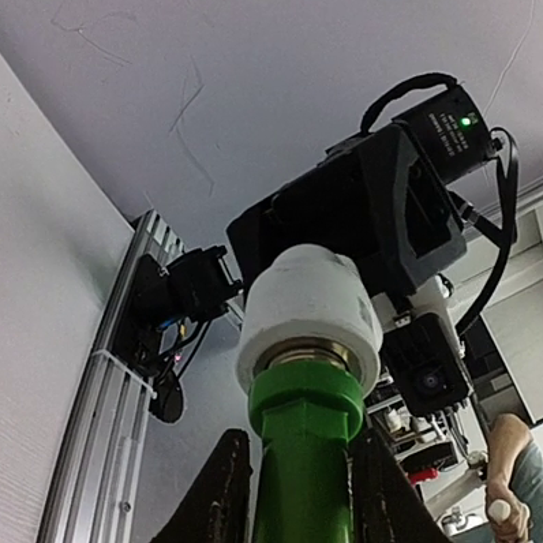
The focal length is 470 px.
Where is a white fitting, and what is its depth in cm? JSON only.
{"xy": [307, 319], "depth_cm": 10.8}
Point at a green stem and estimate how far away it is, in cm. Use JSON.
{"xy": [304, 435], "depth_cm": 8.6}
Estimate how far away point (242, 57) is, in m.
0.626
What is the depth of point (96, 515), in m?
0.353
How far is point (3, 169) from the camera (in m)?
0.475
